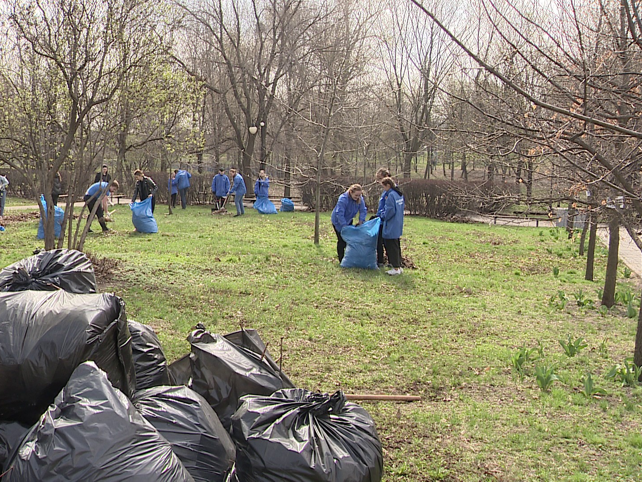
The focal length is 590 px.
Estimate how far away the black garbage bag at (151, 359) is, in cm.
327.3
